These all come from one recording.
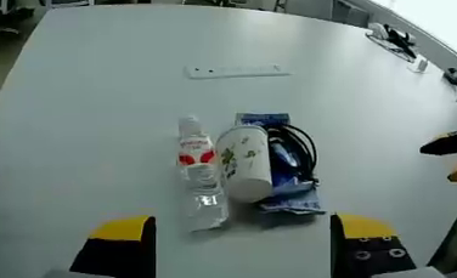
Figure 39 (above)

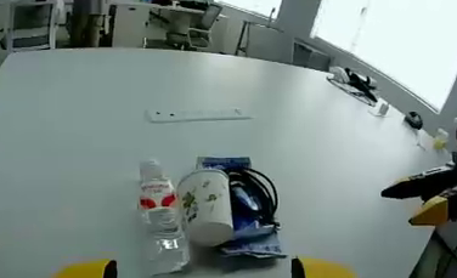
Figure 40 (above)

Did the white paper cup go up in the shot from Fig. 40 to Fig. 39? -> yes
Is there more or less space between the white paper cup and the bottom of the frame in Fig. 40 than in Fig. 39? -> less
